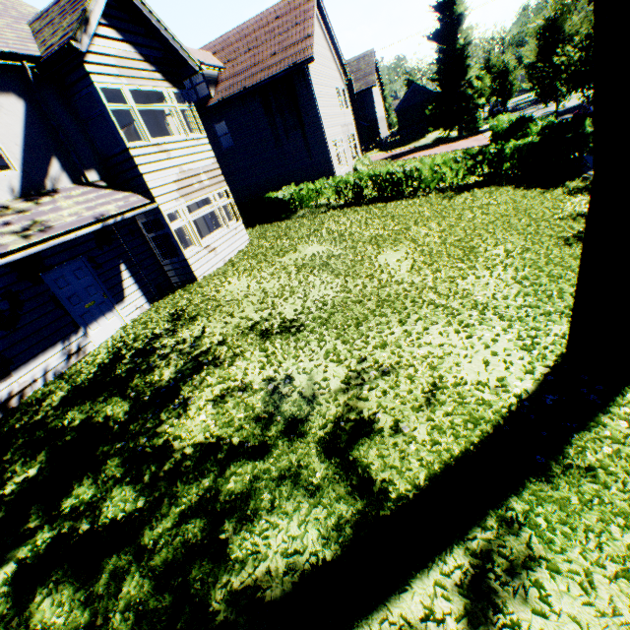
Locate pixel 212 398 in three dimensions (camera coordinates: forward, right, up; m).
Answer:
(5.58, -1.82, -1.47)

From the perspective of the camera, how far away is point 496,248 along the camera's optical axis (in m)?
8.61

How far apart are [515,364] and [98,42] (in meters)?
12.9

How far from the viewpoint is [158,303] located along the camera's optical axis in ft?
34.6

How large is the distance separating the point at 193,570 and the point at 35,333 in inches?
287

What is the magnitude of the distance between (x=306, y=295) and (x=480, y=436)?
213 inches

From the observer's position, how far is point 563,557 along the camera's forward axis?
276 cm

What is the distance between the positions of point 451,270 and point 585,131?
10.3 meters

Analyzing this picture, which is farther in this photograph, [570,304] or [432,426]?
[570,304]

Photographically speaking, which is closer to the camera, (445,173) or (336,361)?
(336,361)

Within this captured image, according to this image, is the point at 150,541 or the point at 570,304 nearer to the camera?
the point at 150,541

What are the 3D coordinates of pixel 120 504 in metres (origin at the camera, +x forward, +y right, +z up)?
(4.07, -2.51, -2.45)

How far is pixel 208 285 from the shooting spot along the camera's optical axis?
1052cm

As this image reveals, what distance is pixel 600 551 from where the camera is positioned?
2764 mm

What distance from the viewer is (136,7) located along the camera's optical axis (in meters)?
9.48

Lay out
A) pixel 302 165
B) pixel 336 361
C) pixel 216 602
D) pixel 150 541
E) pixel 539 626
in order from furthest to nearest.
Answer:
1. pixel 302 165
2. pixel 336 361
3. pixel 150 541
4. pixel 216 602
5. pixel 539 626

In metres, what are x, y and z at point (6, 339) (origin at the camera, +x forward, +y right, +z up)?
(7.02, -6.88, -0.54)

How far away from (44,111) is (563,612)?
516 inches

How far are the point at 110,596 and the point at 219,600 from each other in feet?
3.85

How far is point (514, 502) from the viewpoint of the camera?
3.26m

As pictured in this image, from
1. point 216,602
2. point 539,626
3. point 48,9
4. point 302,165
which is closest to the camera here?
point 539,626

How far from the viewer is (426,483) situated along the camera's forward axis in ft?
11.5

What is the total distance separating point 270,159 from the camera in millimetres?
20891
